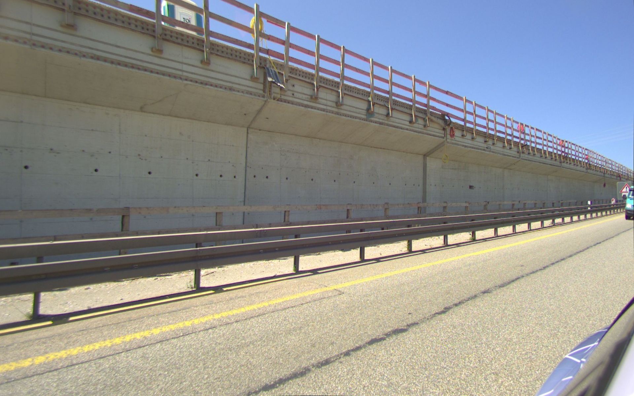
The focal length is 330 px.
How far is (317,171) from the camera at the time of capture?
38.9 ft

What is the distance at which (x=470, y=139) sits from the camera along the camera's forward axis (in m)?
17.2

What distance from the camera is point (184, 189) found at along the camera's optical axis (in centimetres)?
886

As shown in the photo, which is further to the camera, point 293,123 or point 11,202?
point 293,123

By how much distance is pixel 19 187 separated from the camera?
6.74 meters

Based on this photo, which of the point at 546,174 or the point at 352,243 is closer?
the point at 352,243

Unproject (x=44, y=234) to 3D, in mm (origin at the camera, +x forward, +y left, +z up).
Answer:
(6943, 5688, -828)

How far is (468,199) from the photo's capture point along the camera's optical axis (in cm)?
1903

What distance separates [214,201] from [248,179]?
1.28 m

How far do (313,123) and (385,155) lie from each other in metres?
4.71

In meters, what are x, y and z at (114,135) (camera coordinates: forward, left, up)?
(7.82, 4.72, 1.35)

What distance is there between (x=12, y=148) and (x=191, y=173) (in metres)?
3.64

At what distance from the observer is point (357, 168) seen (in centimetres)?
1327

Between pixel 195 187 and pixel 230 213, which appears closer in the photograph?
pixel 195 187

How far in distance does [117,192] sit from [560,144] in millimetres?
31991

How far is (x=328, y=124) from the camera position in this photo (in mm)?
11345

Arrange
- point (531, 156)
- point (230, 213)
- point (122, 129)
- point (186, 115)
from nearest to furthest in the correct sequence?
point (122, 129) → point (186, 115) → point (230, 213) → point (531, 156)

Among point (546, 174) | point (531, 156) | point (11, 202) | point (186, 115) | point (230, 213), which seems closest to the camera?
point (11, 202)

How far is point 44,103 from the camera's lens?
7.00 m

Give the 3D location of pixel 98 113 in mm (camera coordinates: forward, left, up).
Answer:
(7615, 4982, 1799)

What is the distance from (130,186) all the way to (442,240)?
9.69 m

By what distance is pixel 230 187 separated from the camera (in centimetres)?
972

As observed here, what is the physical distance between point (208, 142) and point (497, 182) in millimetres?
19628
